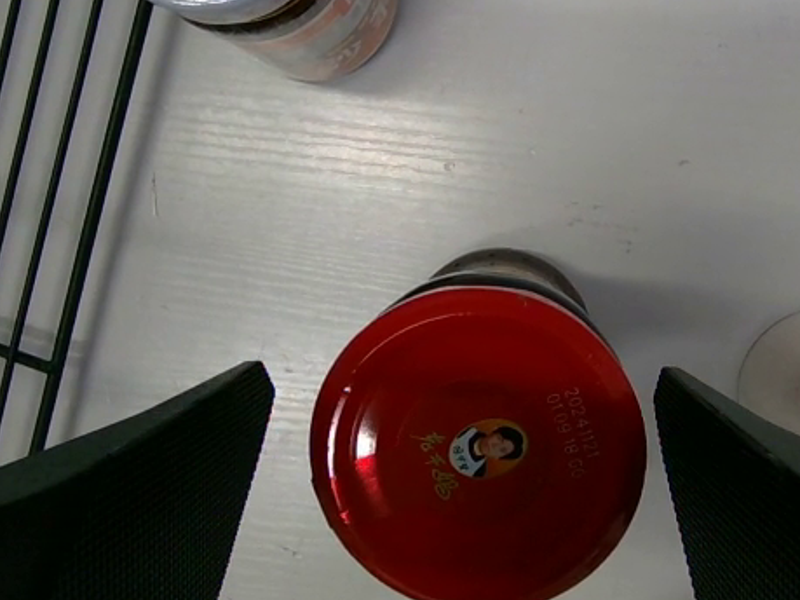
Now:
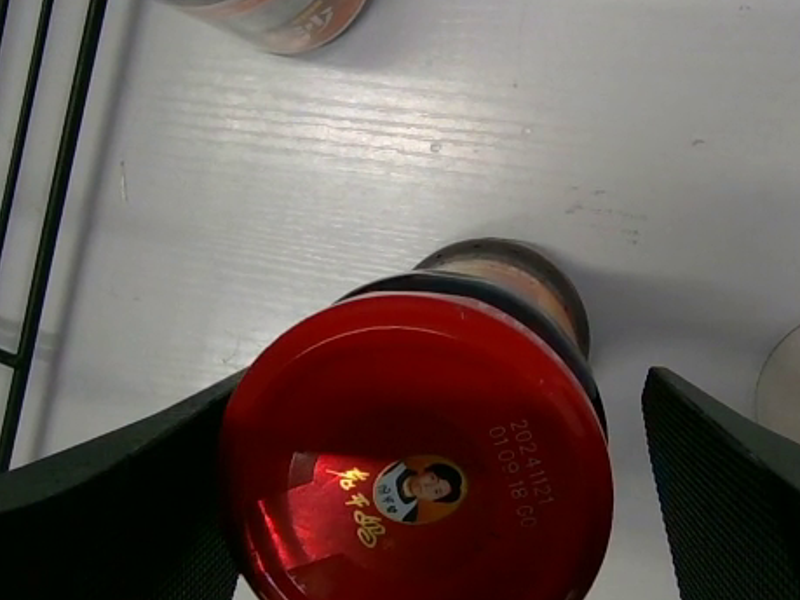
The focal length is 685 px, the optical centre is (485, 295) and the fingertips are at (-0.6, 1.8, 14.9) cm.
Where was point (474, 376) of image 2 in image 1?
[538, 354]
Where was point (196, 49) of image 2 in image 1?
[226, 75]
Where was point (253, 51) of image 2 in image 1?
[281, 78]
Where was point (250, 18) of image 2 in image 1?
[292, 51]
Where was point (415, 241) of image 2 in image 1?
[429, 252]
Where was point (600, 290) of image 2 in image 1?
[599, 294]
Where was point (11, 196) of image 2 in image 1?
[49, 212]
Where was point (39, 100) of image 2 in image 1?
[79, 121]
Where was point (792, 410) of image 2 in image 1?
[772, 395]
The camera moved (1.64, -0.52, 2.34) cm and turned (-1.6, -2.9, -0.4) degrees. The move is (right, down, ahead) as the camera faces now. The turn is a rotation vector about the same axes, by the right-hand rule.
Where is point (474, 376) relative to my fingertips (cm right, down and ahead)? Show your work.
In image 1: (538, 354)
Lens distortion: small
With the camera's turn undone = (538, 354) rotated by (1.6, 2.9, 0.4) degrees = (573, 336)
Parallax in x = 573 - 474 = 99 px
Pixels from centre = 573 - 485 = 88 px
Depth = (focal length * move right - pixels from centre * move ahead) / parallax = (685 * 1.64 - 88 * 2.34) / 99 = (1123.4 - 205.92) / 99 = 917.48 / 99 = 9.3 cm
Right of the camera = (x - centre x) * depth / focal length = (474 - 485) * 9.3 / 685 = -0.1 cm
Down from the camera = (y - centre y) * depth / focal length = (376 - 295) * 9.3 / 685 = 1.1 cm
Offset = (right, down, depth) - fingertips = (-0.1, 1.1, 9.3) - (-0.6, 1.8, 14.9) = (0.5, -0.7, -5.6) cm
Is that point where the fingertips would close? no
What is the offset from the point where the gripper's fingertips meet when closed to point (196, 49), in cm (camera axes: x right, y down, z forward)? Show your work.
In image 1: (226, 75)
Lens distortion: small
With the camera's turn undone = (226, 75) rotated by (1.6, 2.9, 0.4) degrees = (264, 56)
Parallax in x = 264 - 196 = 68 px
Pixels from centre = 264 - 485 = -221 px
Depth = (focal length * move right - pixels from centre * move ahead) / parallax = (685 * 1.64 - (-221) * 2.34) / 68 = (1123.4 - (-517.14)) / 68 = 1640.54 / 68 = 24.1 cm
Right of the camera = (x - centre x) * depth / focal length = (196 - 485) * 24.1 / 685 = -10.2 cm
Down from the camera = (y - centre y) * depth / focal length = (49 - 295) * 24.1 / 685 = -8.7 cm
Offset = (right, down, depth) - fingertips = (-10.2, -8.7, 24.1) - (-0.6, 1.8, 14.9) = (-9.6, -10.5, 9.2) cm
Is that point where the fingertips would close? no
